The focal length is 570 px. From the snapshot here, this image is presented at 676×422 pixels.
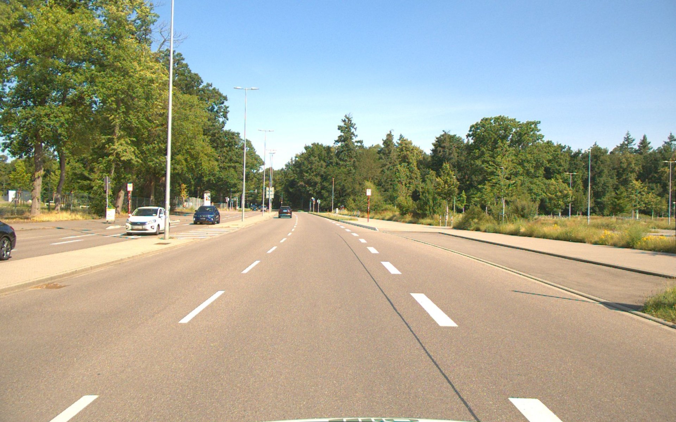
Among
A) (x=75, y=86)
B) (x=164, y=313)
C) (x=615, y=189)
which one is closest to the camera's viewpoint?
(x=164, y=313)

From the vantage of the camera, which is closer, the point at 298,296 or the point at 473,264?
the point at 298,296

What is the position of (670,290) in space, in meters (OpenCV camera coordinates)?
(5.75, 1.40, 10.00)

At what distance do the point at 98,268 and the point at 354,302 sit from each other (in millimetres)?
8068

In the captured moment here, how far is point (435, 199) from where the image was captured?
201 feet

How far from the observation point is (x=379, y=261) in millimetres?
15684

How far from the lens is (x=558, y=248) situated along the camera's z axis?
20.4 m

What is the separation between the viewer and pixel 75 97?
140 ft

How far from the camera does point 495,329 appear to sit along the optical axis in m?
7.30

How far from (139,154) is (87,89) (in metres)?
16.7

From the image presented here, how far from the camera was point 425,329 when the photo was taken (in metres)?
7.04

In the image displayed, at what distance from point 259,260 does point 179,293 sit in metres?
5.94

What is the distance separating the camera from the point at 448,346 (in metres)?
6.28

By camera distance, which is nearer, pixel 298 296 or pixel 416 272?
pixel 298 296

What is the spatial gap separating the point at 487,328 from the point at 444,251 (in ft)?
41.0

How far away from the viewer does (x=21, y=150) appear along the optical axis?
139ft

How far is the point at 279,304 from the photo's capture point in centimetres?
883

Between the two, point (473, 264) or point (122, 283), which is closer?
point (122, 283)

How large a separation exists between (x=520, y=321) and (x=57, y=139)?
41.7 m

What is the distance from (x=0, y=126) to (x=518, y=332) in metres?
42.1

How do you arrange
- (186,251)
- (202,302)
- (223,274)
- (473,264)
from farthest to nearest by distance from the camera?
1. (186,251)
2. (473,264)
3. (223,274)
4. (202,302)

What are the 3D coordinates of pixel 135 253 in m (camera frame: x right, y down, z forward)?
(-6.18, 1.29, 16.90)

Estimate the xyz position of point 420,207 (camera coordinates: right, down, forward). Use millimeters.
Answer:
(8363, -34, 61953)
